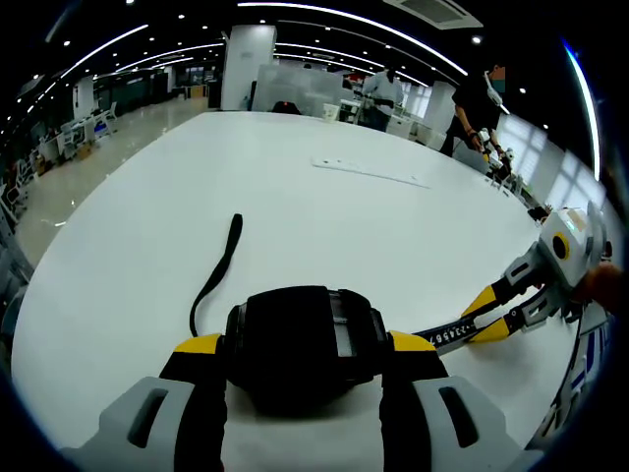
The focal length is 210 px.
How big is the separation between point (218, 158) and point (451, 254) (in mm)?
465

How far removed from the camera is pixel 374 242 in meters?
0.261

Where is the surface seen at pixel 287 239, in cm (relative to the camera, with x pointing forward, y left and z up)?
(23.9, 2.5, 0.0)

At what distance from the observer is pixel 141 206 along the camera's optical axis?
0.236m

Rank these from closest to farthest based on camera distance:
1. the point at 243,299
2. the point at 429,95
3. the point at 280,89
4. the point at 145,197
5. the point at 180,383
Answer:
the point at 180,383 → the point at 243,299 → the point at 145,197 → the point at 280,89 → the point at 429,95

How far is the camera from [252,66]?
10.940ft

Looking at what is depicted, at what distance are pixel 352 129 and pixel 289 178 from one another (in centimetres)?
63.6

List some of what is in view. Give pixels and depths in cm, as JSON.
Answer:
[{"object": "case", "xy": [306, 344], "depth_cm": 7.3}]

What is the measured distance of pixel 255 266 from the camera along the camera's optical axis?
0.202 m

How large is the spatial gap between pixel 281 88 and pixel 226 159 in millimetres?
753

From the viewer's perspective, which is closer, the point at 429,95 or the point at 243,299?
the point at 243,299

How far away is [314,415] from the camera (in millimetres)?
111

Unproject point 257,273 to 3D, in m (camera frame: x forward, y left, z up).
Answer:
(0.197, 0.051, -0.033)

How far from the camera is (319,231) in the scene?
0.847ft

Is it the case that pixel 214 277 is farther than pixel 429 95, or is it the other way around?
pixel 429 95

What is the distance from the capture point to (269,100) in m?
0.869

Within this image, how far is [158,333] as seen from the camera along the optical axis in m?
0.129
